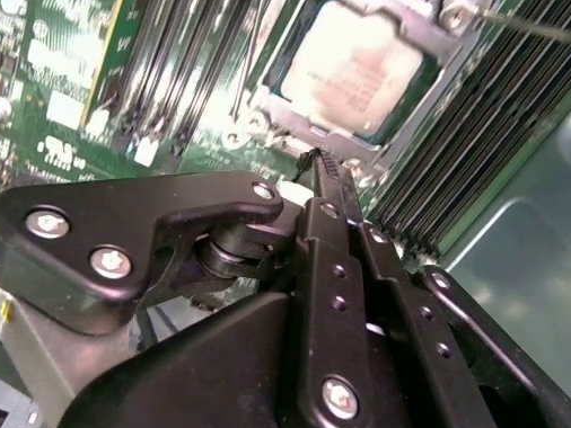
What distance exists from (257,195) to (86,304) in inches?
2.16

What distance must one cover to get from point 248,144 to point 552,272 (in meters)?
0.130

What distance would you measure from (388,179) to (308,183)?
2.29 inches

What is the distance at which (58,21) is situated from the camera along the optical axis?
0.550 ft

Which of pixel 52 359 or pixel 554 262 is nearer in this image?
pixel 52 359

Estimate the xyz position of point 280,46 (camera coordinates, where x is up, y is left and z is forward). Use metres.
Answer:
(0.064, 0.002, 0.170)

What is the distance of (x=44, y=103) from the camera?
0.184 metres

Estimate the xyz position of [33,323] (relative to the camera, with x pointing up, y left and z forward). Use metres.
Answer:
(-0.017, 0.040, 0.070)

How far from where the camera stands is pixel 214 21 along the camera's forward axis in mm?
165

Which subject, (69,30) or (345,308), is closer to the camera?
(345,308)

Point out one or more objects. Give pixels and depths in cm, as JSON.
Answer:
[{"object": "cpu", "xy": [353, 73], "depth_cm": 17.0}]

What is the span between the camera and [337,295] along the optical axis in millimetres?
88

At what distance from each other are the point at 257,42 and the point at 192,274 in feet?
0.331

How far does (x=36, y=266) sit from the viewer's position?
0.068 metres

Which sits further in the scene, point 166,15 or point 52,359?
point 166,15

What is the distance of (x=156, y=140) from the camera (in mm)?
179

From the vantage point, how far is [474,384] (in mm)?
82

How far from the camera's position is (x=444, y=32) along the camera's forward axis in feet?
0.534
